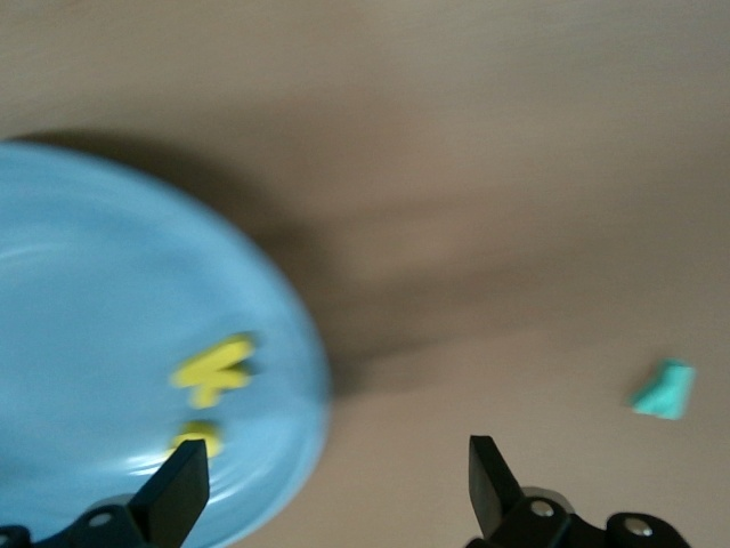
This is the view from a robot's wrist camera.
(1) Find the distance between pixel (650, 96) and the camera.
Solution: 169 mm
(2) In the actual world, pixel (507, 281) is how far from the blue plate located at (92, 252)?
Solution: 167 mm
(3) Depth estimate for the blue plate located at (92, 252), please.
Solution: 161 mm
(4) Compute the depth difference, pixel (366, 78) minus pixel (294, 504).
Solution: -84 mm
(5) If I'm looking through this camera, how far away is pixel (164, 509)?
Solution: 118 mm
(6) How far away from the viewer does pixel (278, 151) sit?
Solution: 161 mm
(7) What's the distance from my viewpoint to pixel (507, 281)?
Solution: 196 mm
